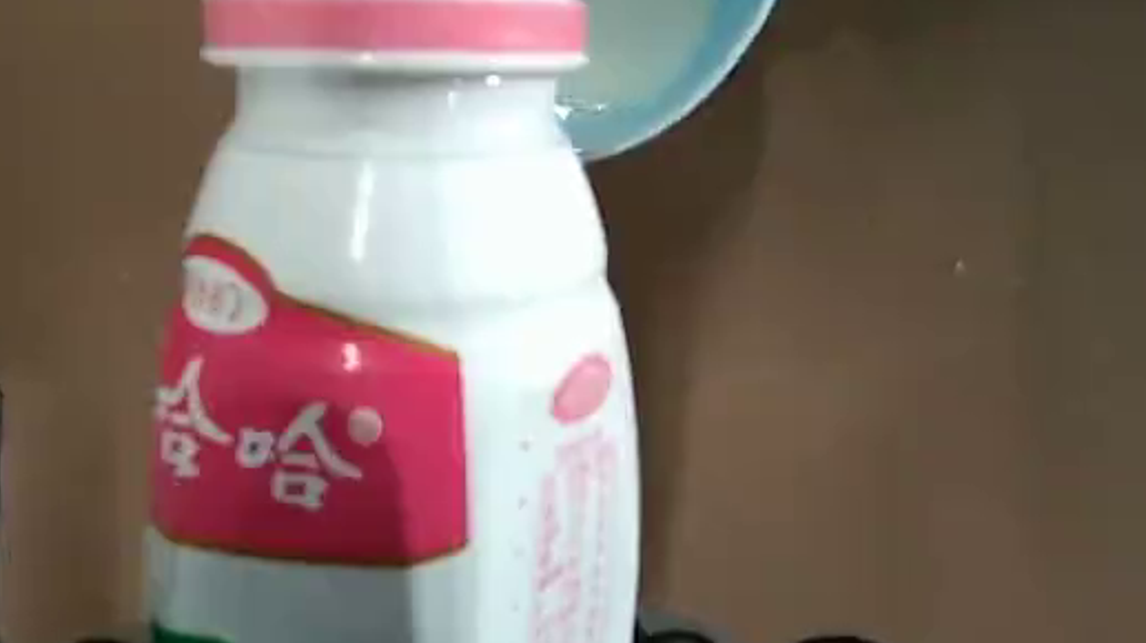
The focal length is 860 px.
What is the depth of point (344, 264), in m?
0.078
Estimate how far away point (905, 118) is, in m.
0.200
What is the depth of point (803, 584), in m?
0.219
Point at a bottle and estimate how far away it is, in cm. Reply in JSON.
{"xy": [397, 544], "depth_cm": 7.9}
